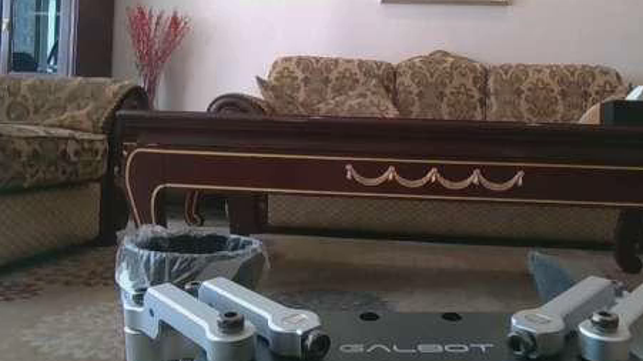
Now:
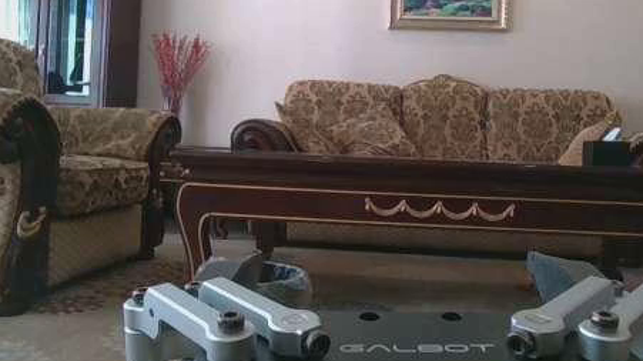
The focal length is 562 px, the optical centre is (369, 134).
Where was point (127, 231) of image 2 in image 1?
[81, 213]
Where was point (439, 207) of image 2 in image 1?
[434, 175]
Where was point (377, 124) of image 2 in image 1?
[367, 102]
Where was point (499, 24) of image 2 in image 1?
out of view
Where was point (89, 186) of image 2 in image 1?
[26, 155]
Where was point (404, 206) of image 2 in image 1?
[392, 174]
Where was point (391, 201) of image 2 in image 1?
[377, 169]
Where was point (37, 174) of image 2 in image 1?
out of view
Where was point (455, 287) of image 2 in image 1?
[453, 274]
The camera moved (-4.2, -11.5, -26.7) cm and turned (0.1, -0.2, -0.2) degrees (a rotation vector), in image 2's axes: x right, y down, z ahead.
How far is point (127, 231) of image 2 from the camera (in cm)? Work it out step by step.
Same point in image 1: (81, 213)
Lens distortion: small
With the camera's turn undone = (81, 213) rotated by (-0.1, 0.2, 0.2) degrees = (83, 213)
Parallax in x = 83 - 127 = -44 px
Pixels from centre = 83 - 369 = -286 px
Depth = (focal length * move right - pixels from centre * move ahead) / parallax = (562 * (-4.2) - (-286) * (-26.7)) / (-44) = (-2360.4 - 7636.2) / (-44) = -9996.6 / (-44) = 227.2 cm
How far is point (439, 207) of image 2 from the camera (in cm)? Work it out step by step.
Same point in image 1: (434, 175)
Lens distortion: small
With the camera's turn undone = (434, 175) rotated by (-0.1, 0.2, 0.2) degrees = (436, 176)
Parallax in y = 176 - 207 = -31 px
Pixels from centre = 176 - 134 = 42 px
Depth = (focal length * move down - pixels from centre * move ahead) / parallax = (562 * (-11.5) - 42 * (-26.7)) / (-31) = (-6463 - (-1121.4)) / (-31) = -5341.6 / (-31) = 172.3 cm
